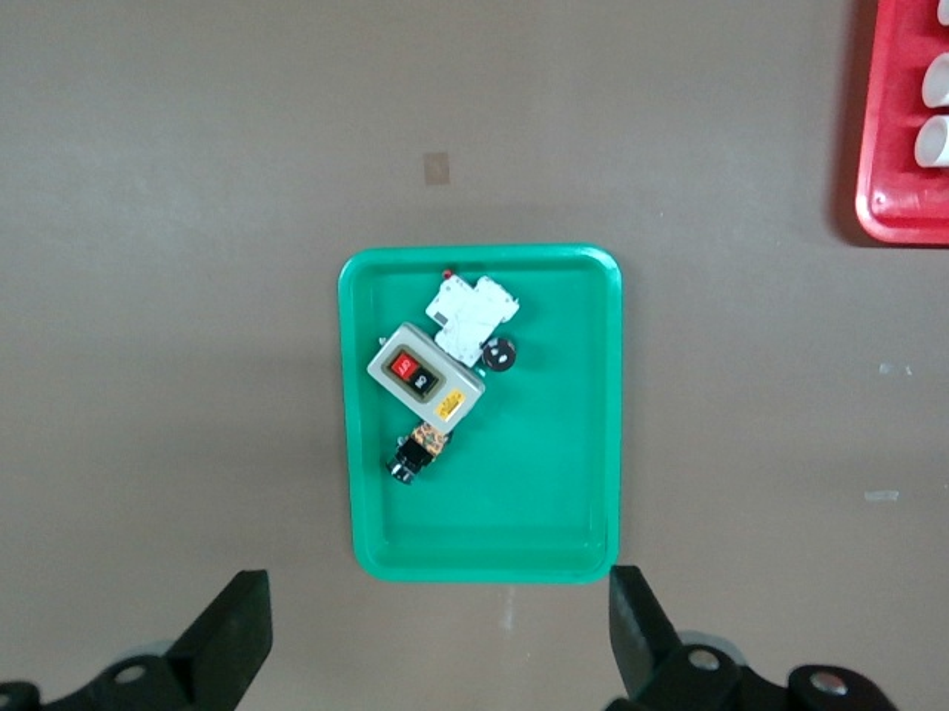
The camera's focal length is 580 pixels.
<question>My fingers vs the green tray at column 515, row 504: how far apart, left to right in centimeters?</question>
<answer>4.6 to the right</answer>
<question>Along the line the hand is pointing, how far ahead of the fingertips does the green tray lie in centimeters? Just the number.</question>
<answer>41.5</answer>
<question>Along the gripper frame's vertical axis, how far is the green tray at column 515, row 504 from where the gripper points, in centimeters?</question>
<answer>12.0 down</answer>
